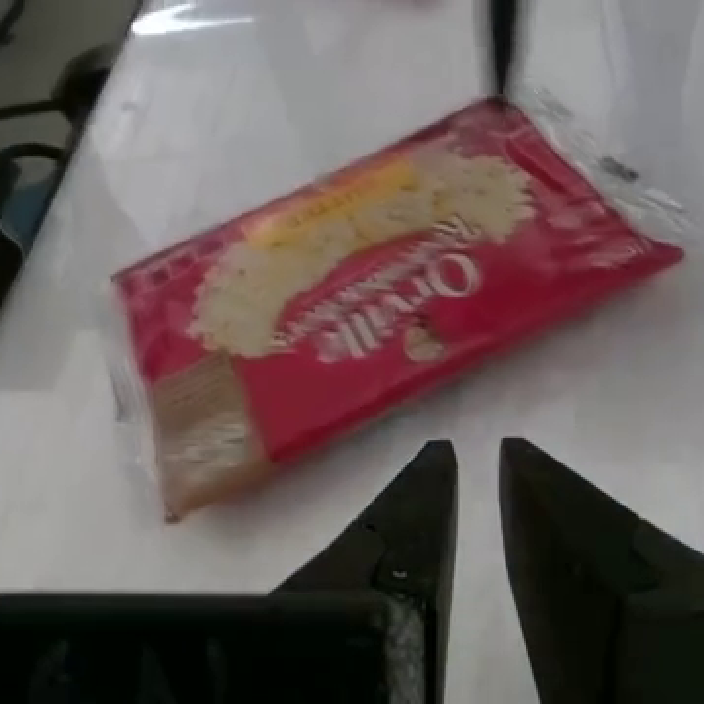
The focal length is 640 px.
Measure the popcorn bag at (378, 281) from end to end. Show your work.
Actual size ≈ 16.3 cm
Edge pixels: (129, 406), (586, 178)
Apparent size = √((586 − 129)² + (406 − 178)²) = 511 px
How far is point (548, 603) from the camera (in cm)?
7.8
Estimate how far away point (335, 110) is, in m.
0.26
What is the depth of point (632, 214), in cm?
20.2
